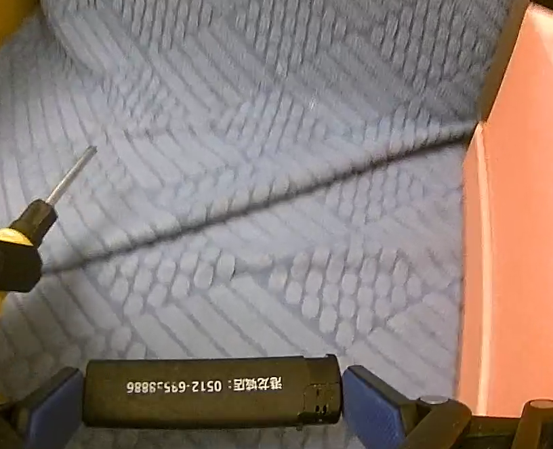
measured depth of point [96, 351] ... 199 millimeters
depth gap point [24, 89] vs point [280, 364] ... 180 millimeters
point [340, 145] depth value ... 315 millimeters
